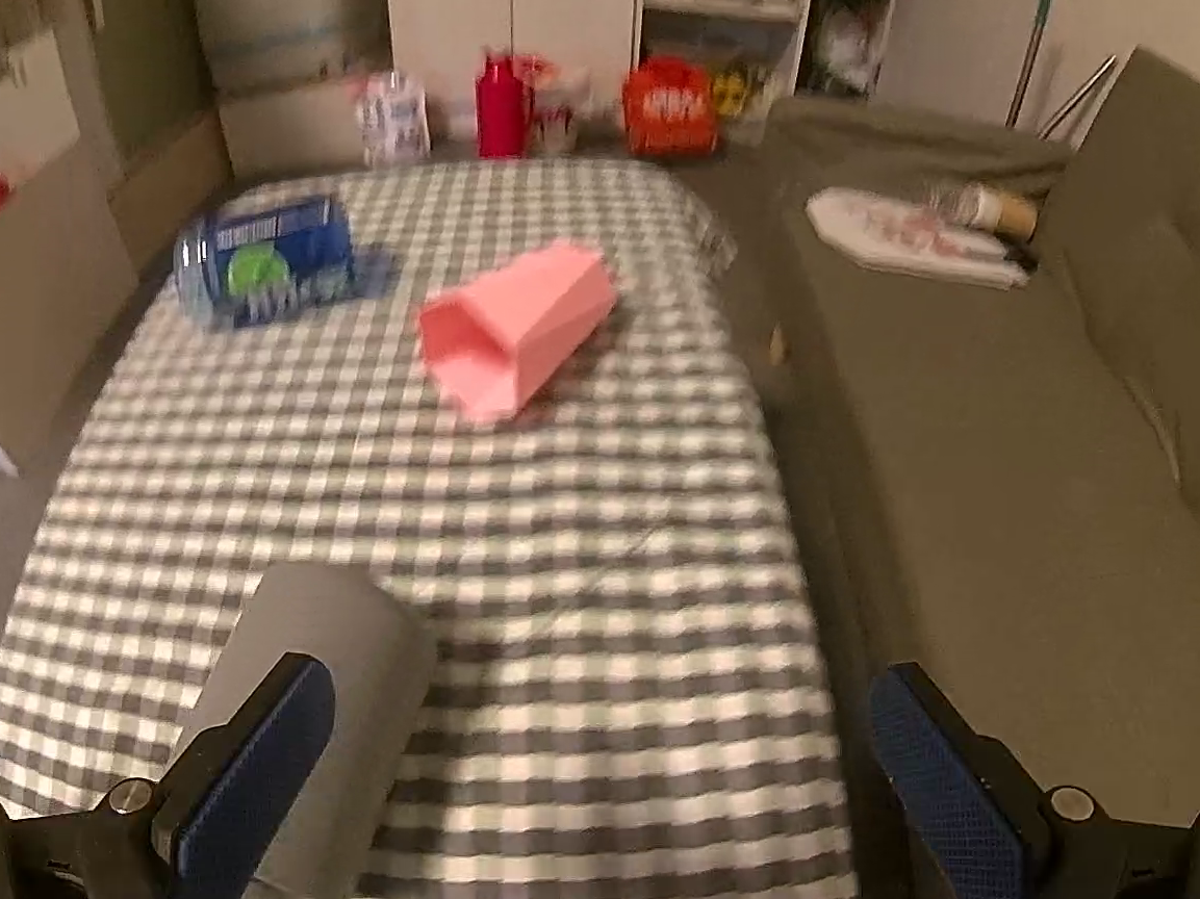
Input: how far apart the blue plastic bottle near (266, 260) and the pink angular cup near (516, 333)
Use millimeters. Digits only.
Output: 179
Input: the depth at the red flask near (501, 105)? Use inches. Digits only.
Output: 51.7
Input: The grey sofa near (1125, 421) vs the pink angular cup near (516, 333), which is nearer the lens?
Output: pink angular cup
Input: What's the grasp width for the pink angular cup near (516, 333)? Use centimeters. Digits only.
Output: 6.0
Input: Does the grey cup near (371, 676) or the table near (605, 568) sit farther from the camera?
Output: table
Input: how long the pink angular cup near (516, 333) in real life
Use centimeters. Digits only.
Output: 10.9
